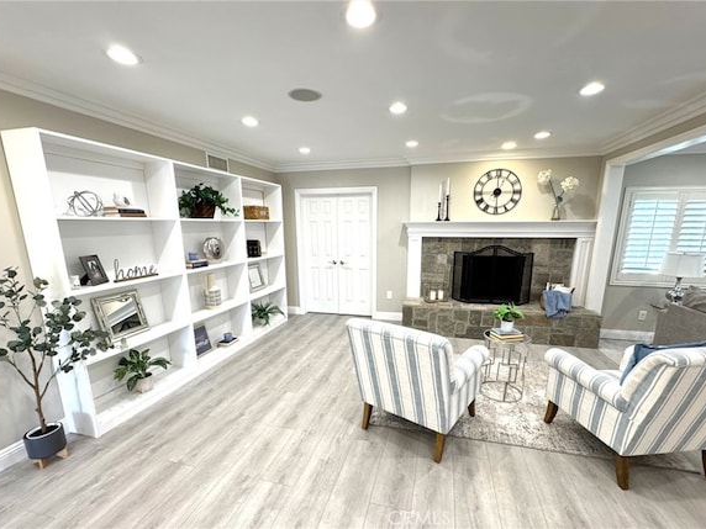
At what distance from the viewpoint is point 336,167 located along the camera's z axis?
436 centimetres

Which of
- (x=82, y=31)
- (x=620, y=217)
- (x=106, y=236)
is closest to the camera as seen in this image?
(x=82, y=31)

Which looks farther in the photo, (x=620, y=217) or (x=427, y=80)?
(x=620, y=217)

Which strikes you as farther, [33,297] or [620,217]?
[620,217]

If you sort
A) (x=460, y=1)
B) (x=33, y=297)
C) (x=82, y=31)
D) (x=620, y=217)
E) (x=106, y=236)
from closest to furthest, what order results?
(x=460, y=1) < (x=82, y=31) < (x=33, y=297) < (x=106, y=236) < (x=620, y=217)

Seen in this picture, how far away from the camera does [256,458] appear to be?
1898mm

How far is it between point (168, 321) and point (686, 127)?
5.01m

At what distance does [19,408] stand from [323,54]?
9.78 feet

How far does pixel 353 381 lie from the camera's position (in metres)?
2.82

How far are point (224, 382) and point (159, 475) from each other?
105cm

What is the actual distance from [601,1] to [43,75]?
3.05m

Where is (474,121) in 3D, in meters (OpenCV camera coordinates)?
(1.14, -1.33, 2.57)

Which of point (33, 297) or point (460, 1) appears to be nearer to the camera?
point (460, 1)

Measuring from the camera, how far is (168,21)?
4.26 feet

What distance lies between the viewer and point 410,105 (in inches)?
87.0

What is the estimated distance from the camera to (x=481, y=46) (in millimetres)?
1462

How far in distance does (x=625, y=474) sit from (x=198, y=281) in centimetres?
392

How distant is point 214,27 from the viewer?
134 centimetres

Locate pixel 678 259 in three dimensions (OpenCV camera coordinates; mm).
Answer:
(3716, -55, 3090)

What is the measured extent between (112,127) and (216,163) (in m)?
1.14

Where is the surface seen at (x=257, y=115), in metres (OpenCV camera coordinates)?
(-0.83, -1.30, 2.45)

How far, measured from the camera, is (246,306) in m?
3.69

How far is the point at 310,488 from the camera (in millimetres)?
1665
